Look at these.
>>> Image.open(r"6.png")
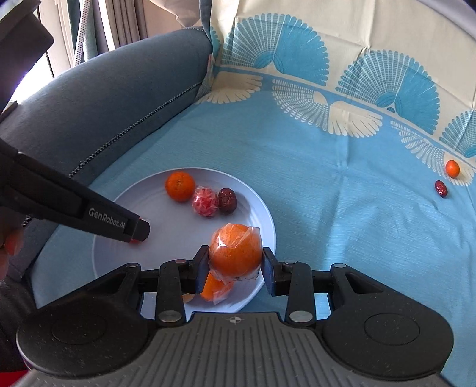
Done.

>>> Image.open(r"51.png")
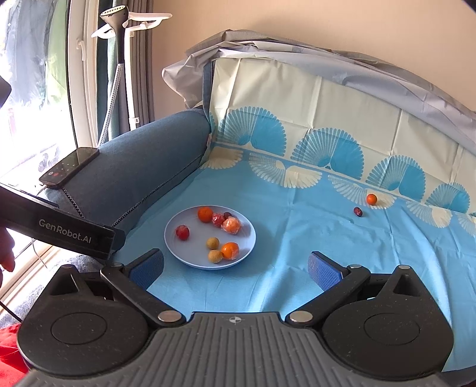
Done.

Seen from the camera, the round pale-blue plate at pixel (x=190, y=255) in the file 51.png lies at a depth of 440 mm.
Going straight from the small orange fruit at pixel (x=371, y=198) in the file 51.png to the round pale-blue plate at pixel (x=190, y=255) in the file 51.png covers 579 mm.
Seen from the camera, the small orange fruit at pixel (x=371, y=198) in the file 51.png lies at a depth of 631 mm.
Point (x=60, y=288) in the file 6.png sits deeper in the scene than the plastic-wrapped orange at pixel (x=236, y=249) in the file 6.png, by 62 mm.
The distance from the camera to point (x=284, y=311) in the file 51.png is 348 mm.
